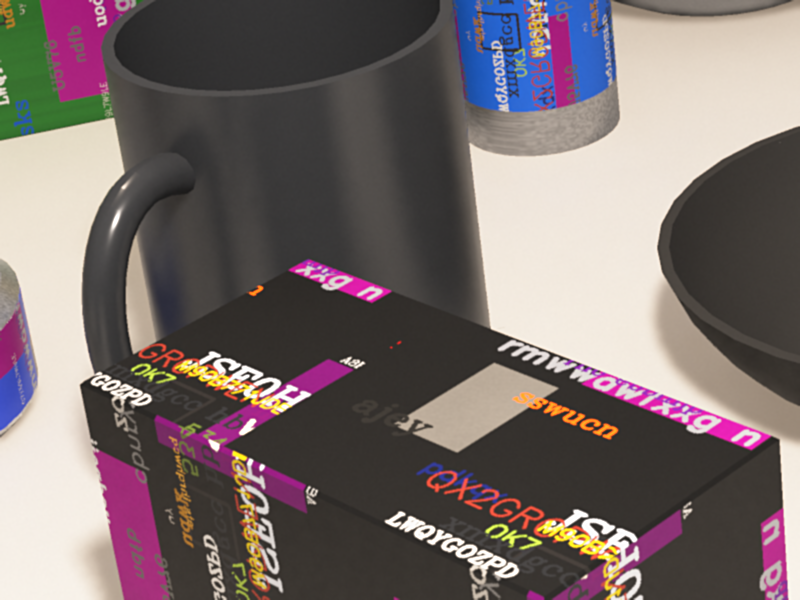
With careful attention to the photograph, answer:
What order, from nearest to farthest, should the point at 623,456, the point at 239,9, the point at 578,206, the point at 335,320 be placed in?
the point at 623,456
the point at 335,320
the point at 239,9
the point at 578,206

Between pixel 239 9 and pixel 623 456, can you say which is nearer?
pixel 623 456

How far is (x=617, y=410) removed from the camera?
47.9 cm

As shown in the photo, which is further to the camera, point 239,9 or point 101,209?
point 239,9

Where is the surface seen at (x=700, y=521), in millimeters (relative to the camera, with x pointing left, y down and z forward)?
(-54, 40, 454)

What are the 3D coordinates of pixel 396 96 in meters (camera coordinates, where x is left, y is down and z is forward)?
(0.001, -0.046, 0.575)

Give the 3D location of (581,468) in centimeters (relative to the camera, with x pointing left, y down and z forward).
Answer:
(-3.3, 3.1, 46.3)

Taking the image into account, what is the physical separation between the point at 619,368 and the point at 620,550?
213 mm

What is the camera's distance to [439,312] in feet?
1.712

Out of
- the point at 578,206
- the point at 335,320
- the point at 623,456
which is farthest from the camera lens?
the point at 578,206

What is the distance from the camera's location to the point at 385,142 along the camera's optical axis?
57.7 cm

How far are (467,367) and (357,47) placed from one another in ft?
0.535

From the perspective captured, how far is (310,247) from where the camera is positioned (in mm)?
582

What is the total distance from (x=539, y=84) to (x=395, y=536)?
325mm

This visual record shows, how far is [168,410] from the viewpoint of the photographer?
1.638 feet

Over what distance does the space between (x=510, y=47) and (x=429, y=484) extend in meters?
0.309

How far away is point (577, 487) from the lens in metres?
0.457

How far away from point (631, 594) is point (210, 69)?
9.53 inches

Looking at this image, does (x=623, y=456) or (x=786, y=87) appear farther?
(x=786, y=87)

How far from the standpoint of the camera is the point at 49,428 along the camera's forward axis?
658 millimetres

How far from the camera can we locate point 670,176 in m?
0.745

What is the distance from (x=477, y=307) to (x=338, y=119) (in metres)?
0.075

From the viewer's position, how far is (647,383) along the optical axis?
64.2 cm
